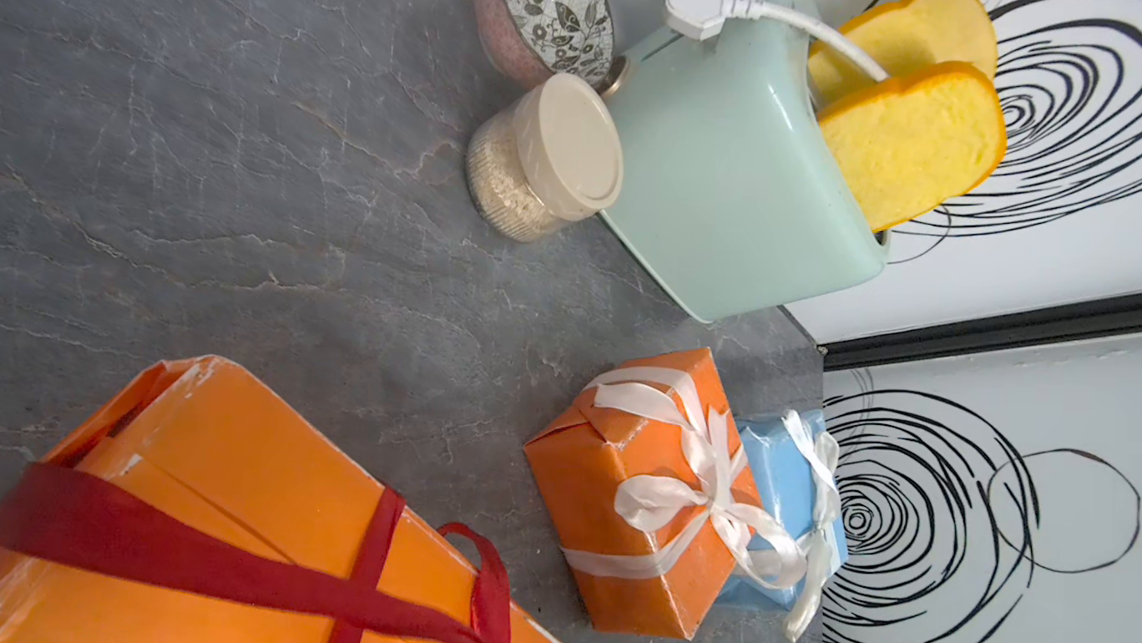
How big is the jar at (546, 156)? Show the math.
Real span ≈ 10.0 cm
Opposite edges: (470, 191), (613, 126)
Span in pixels = √((613 − 470)² + (191 − 126)²) = 157 px
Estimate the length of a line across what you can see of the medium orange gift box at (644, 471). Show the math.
Real span ≈ 15.4 cm
Opposite edges: (601, 376), (707, 611)
Span in pixels = √((707 − 601)² + (611 − 376)²) = 258 px
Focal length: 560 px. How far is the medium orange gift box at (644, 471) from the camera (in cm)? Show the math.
Depth = focal length × real span ÷ span in pixels = 560 × 15.4 ÷ 258 = 33.4 cm
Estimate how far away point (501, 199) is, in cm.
35.3
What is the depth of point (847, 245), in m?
0.393
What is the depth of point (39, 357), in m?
0.215
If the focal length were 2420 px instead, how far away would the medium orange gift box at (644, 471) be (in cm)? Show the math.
Depth = focal length × real span ÷ span in pixels = 2420 × 15.4 ÷ 258 = 144.4 cm
